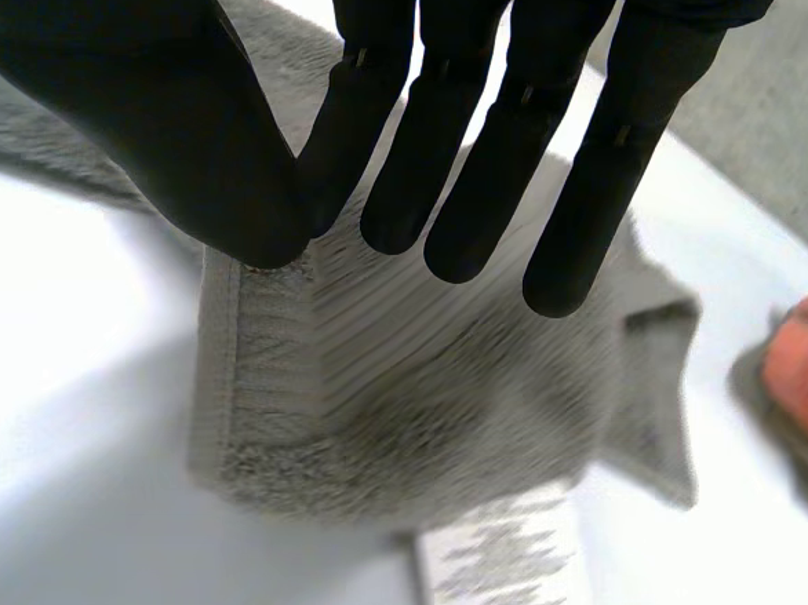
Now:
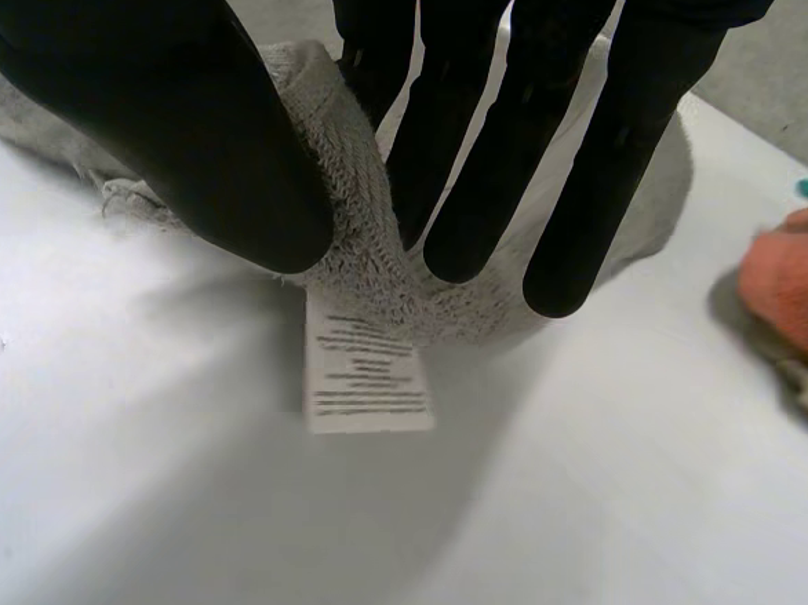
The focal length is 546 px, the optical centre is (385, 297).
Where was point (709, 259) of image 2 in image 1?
[729, 337]
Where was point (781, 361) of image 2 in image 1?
[798, 447]
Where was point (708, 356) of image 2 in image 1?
[729, 434]
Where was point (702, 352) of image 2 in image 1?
[724, 430]
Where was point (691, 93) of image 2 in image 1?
[709, 166]
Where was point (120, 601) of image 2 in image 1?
out of view
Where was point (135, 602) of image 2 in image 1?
out of view
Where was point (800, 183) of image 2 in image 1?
out of view
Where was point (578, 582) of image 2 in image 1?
out of view
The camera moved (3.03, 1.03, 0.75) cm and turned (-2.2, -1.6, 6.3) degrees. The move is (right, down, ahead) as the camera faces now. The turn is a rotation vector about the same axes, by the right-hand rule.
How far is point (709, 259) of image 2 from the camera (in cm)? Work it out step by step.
Same point in image 1: (729, 337)
Lens distortion: small
With the camera's turn undone = (729, 337) rotated by (2.2, 1.6, -6.3) degrees = (752, 277)
Disparity in x = 752 - 709 = 43 px
Pixels from centre = 752 - 385 = 367 px
Depth = (focal length * move right - pixels from centre * move ahead) / disparity = (546 * 3.03 - 367 * 0.75) / 43 = (1654.38 - 275.25) / 43 = 1379.13 / 43 = 32.1 cm
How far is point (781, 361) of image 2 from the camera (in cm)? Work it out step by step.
Same point in image 1: (798, 447)
Lens distortion: small
With the camera's turn undone = (798, 447) rotated by (2.2, 1.6, -6.3) degrees = (832, 380)
Disparity in x = 832 - 781 = 51 px
Pixels from centre = 832 - 385 = 447 px
Depth = (focal length * move right - pixels from centre * move ahead) / disparity = (546 * 3.03 - 447 * 0.75) / 51 = (1654.38 - 335.25) / 51 = 1319.13 / 51 = 25.9 cm
